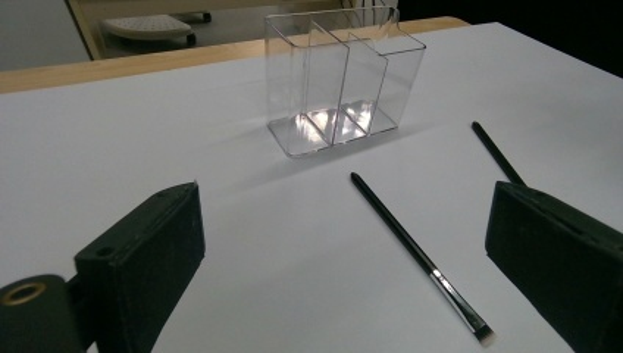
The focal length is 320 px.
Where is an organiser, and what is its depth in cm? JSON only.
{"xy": [344, 59], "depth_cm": 23.6}
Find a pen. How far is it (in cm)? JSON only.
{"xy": [481, 330], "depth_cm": 18.8}
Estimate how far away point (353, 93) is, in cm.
26.4
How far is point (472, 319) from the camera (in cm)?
19.2
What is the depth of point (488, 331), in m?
0.19
